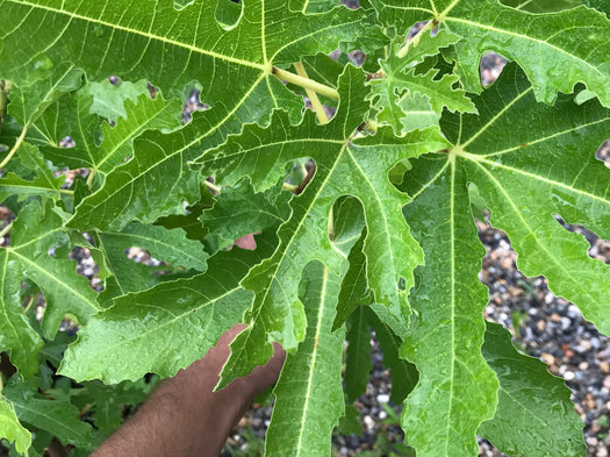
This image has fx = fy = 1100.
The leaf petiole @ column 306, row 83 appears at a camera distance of 46 cm.
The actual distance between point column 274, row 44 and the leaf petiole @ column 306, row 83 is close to 3 cm.
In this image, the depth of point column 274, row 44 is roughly 44 cm.
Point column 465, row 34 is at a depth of 45 cm.
